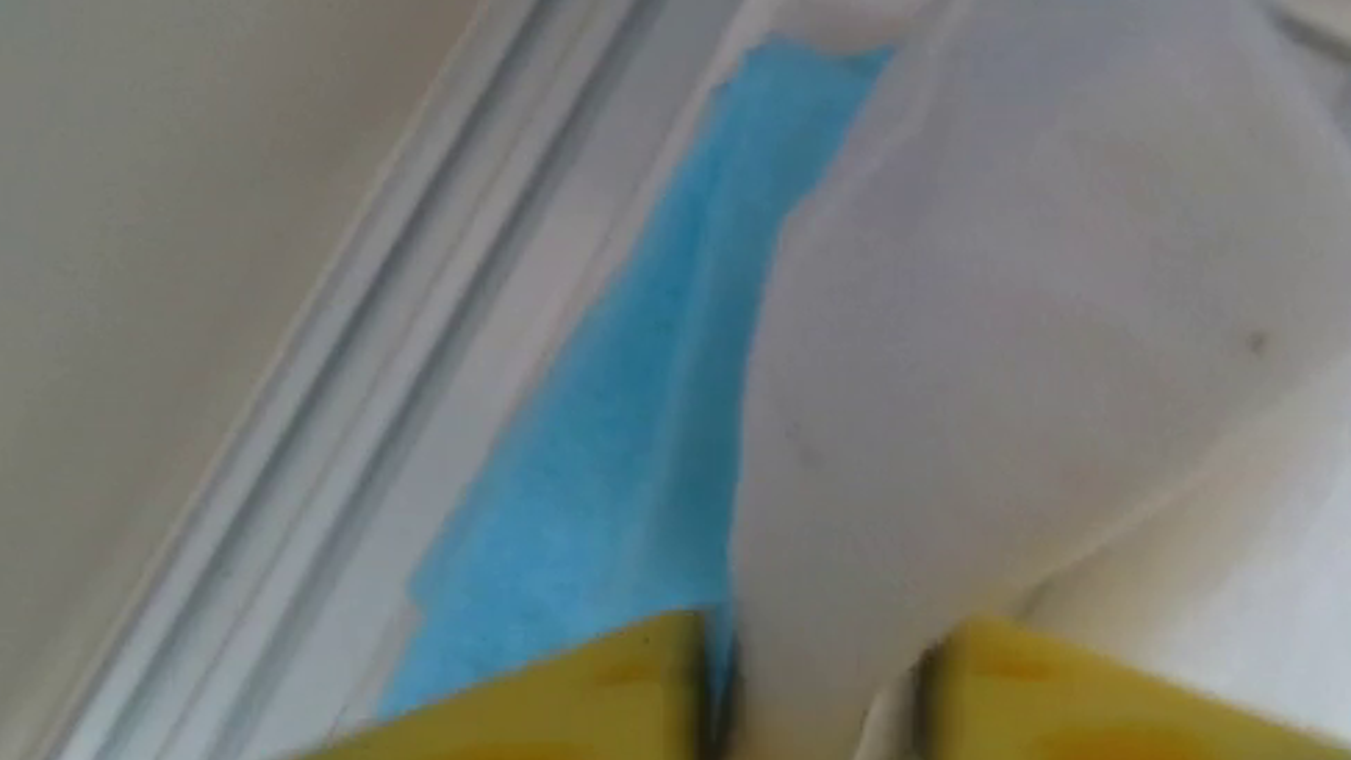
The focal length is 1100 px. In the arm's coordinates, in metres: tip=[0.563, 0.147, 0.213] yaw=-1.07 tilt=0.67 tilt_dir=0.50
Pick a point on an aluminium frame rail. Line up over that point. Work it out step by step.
Aluminium frame rail: pixel (461, 234)
Spot straight below the gripper: (812, 665)
Error right in the image ≈ -0.097 m
Error up in the image ≈ 0.088 m
Image right, in the arm's axes = (cos(yaw), sin(yaw)) = (cos(-1.07), sin(-1.07)) = (0.480, -0.877)
Image up, in the arm's axes = (-sin(yaw), cos(yaw)) = (0.877, 0.480)
Move = error right · image right + error up · image up = -0.097 · (0.480, -0.877) + 0.088 · (0.877, 0.480) = (0.031, 0.127) m
Goal = tip + move = (0.563, 0.147) + (0.031, 0.127) = (0.594, 0.274) m
Length of the move = √(0.031² + 0.127²) = 0.131 m
Lined up to begin with (within 0.02 m)? 0.131 ≥ 0.02, so no
